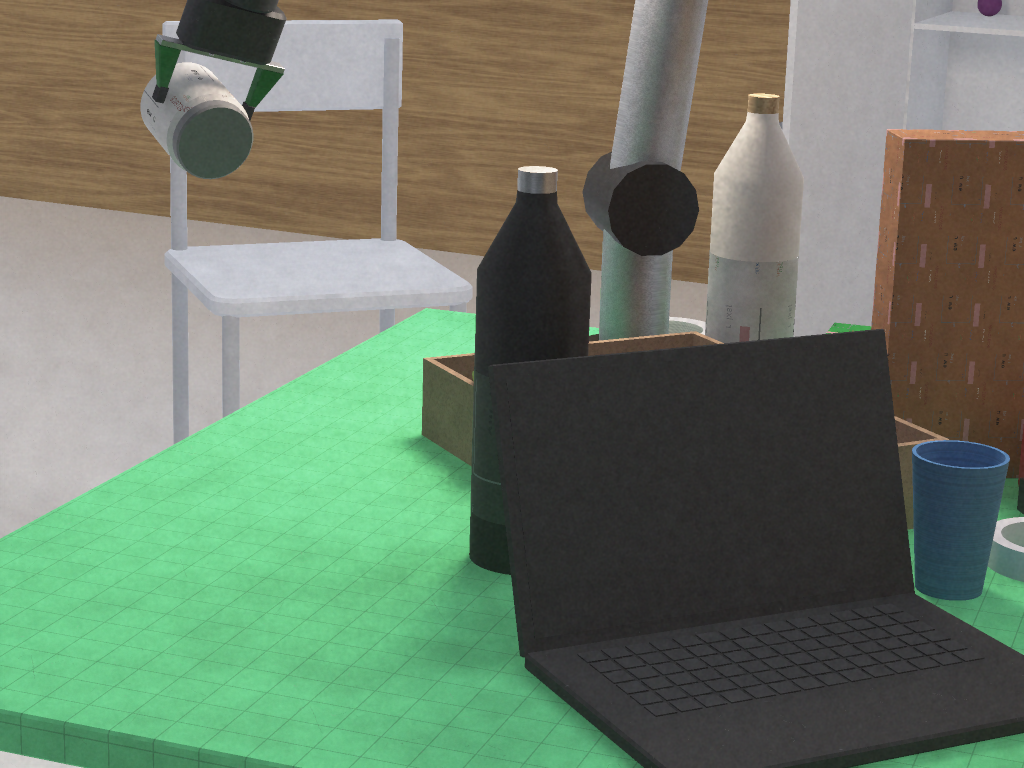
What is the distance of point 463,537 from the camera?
1.728m

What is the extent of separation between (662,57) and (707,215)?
11.619 feet

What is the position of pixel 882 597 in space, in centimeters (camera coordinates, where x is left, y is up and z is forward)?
(-27.8, -16.0, 159.1)

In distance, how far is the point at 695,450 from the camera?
1.533 meters

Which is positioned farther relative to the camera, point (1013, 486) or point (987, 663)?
point (1013, 486)

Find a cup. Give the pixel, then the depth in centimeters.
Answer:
[955, 515], 159.9 centimeters

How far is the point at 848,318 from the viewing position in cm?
348.4

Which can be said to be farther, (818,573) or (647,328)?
(647,328)

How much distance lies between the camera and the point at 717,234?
208.1 centimetres

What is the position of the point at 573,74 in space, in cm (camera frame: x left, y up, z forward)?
(-16.5, 83.0, 569.2)

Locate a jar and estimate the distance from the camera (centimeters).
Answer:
[199,122], 200.2 centimeters

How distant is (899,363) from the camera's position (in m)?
1.888

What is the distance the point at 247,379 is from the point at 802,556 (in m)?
3.141

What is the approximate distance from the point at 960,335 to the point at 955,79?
1919 mm

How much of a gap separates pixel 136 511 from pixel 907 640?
651 mm

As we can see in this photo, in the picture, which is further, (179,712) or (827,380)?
(827,380)

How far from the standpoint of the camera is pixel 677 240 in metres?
2.143

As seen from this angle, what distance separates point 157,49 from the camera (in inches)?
78.66

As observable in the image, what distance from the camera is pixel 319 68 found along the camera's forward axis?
3685 mm
